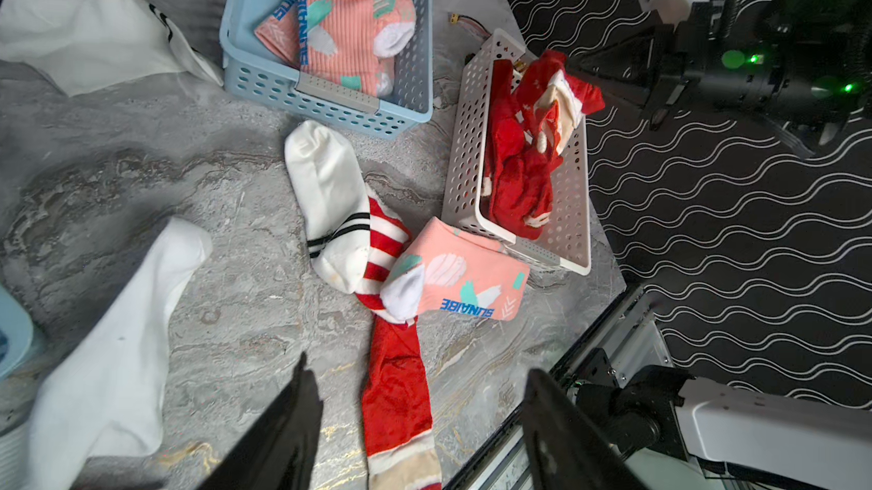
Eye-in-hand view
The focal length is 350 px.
As seen in the frame, on which horizontal side of the fingertips is the blue basket located at (260, 79)?
Answer: left
As pictured, is the white basket located at (574, 256) to the left or the right of the gripper fingers?
Answer: right
fingertips past the white basket located at (574, 256) after moving the gripper 30 in forward?
Answer: Yes
The white basket located at (574, 256) doesn't move, so does the blue basket located at (260, 79) have to travel farther from the camera or closer to the camera to get to it?
Answer: farther
quick one: in the image, would the blue basket located at (260, 79) go down or up to get to the white basket located at (574, 256)?
Answer: down
